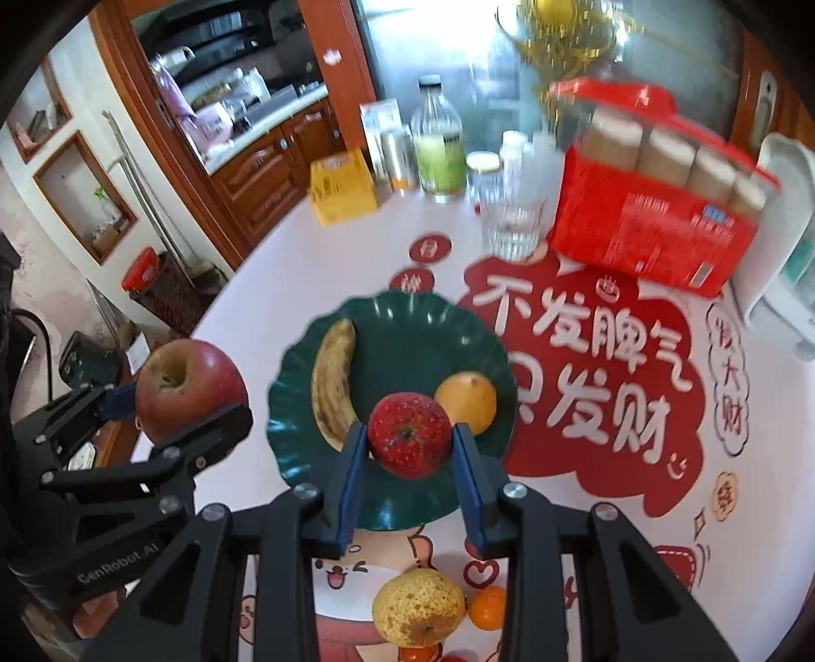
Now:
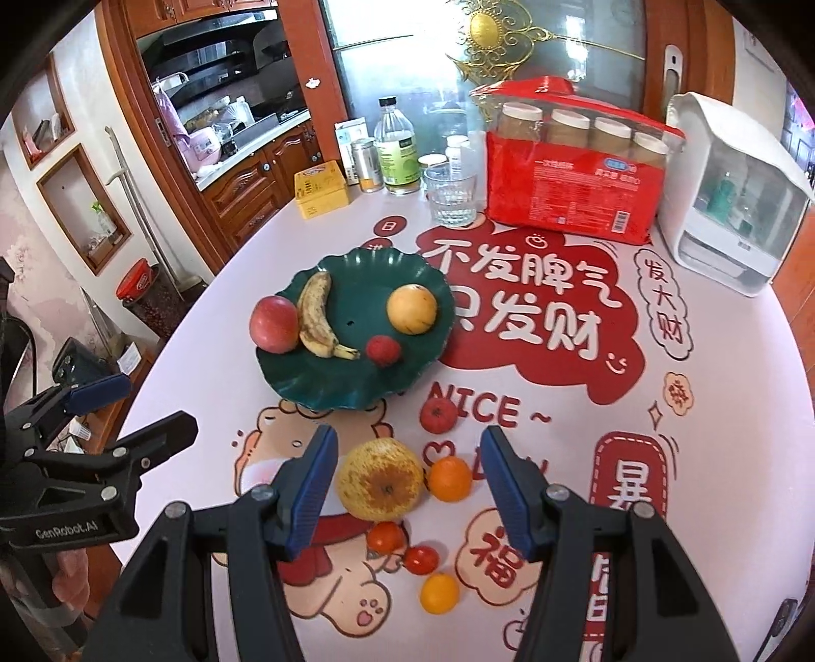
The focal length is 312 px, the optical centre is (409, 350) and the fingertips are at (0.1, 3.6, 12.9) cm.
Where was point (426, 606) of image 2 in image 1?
out of view
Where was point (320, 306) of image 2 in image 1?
[342, 381]
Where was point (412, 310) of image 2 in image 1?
[465, 409]
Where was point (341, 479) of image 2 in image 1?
[379, 619]
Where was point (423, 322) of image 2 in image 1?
[478, 424]
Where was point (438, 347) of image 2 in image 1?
[494, 453]
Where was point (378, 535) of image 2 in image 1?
[413, 652]
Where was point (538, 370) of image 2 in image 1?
[599, 479]
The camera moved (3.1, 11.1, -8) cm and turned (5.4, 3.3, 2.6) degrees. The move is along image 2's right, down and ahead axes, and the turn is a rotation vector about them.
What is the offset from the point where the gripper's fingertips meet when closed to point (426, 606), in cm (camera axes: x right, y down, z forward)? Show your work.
Match in image 1: out of view, so can't triangulate
Depth by eye ≈ 18.2 cm
Right of the camera ≈ 1.3 cm
Down from the camera ≈ 19.9 cm
Offset = (right, down, depth) - fingertips = (1.3, 19.9, 18.2) - (0.1, 3.6, 12.9) = (1.2, 16.3, 5.3) cm
Between the fingers? no
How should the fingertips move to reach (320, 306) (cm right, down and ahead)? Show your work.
Match in image 1: (342, 381)
Lens distortion: small
With the camera's turn undone = (342, 381) rotated by (-5.4, -3.3, -2.6) degrees = (324, 415)
Parallax in y = 415 - 306 = 109 px
Pixels from centre = 415 - 350 = 65 px
Depth = (focal length · move down - pixels from centre · move ahead) / parallax = (312 · 11.1 - 65 · (-8)) / 109 = (3463.2 - (-520)) / 109 = 3983.2 / 109 = 36.5 cm
Right of the camera ≈ -10.7 cm
Down from the camera ≈ -5.3 cm
Offset = (right, down, depth) - fingertips = (-10.7, -5.3, 36.5) - (0.1, 3.6, 12.9) = (-10.8, -8.9, 23.6) cm
Between the fingers? no
